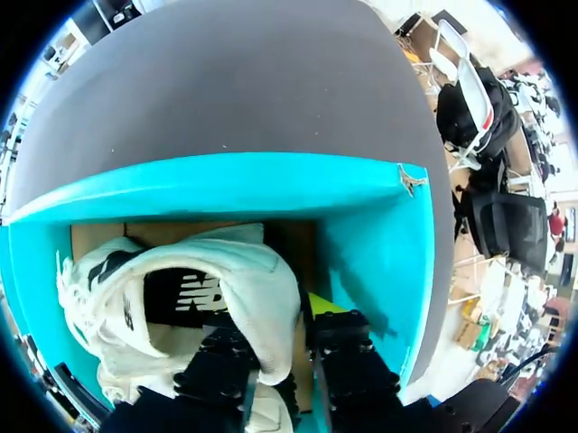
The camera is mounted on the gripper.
Find the depth of the spot at <172, 105>. In cm, please. Round it.
17 cm.
Give me the depth of the spot at <273, 145>. In cm, please. Round it.
19 cm.
Of the spot at <349, 256> and the spot at <329, 333>, which is a longer way from the camera?
The spot at <349, 256>.
